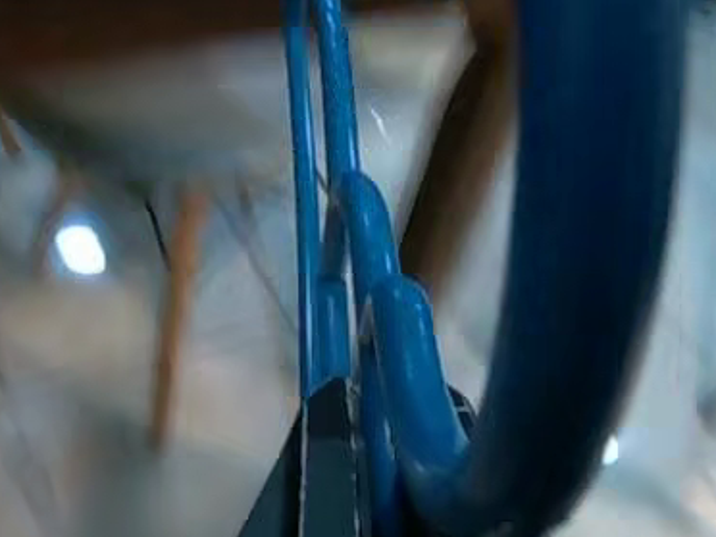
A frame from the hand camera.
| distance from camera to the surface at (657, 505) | 0.95 metres |
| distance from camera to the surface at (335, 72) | 0.14 metres |
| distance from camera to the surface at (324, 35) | 0.14 metres |
